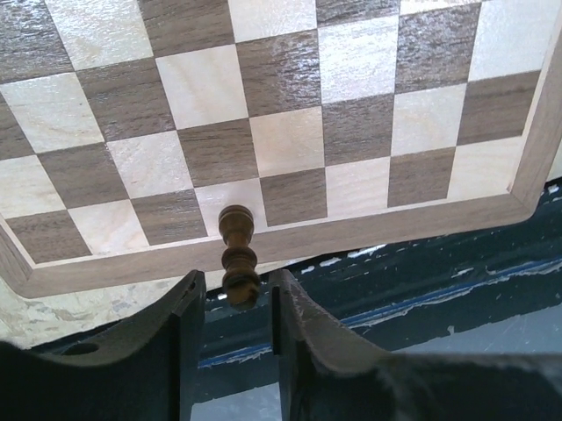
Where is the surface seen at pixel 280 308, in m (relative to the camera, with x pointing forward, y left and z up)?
(0.118, 0.000, -0.031)

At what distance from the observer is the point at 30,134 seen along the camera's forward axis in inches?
5.87

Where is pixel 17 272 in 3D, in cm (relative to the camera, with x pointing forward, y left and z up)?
(19.1, 14.0, -3.3)

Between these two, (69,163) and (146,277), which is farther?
(146,277)

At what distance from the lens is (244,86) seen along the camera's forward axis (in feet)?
0.489

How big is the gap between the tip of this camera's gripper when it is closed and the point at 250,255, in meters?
0.014

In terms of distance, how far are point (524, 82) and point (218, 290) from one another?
199 millimetres

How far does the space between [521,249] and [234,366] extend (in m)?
0.219

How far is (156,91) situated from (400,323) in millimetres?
230

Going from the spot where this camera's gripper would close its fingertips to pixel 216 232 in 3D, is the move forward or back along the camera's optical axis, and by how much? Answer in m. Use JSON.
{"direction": "forward", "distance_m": 0.043}

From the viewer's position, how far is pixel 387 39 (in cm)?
14.5

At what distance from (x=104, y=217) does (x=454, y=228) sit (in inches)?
7.14

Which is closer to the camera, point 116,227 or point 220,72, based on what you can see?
point 220,72

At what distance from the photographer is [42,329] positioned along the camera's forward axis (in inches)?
9.98

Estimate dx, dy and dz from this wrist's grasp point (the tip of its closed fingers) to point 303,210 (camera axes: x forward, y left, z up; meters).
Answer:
(0.041, -0.026, 0.027)

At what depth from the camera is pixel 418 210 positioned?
19.7 cm

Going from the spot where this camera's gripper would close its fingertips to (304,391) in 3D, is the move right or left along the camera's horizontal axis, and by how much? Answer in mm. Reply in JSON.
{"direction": "right", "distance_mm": 20}

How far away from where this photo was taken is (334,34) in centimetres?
14.2

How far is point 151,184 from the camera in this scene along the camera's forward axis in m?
0.170

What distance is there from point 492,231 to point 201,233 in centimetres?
18.2

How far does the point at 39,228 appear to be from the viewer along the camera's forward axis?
17.6cm

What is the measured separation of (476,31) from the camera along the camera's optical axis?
0.485ft

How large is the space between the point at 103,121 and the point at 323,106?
3.56 inches

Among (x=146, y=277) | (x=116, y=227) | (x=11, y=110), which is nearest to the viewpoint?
(x=11, y=110)

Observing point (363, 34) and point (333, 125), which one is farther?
point (333, 125)

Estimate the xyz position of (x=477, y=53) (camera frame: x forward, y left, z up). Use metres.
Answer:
(0.153, -0.078, 0.062)

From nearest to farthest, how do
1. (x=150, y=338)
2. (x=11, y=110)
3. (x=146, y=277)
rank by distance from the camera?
(x=150, y=338)
(x=11, y=110)
(x=146, y=277)
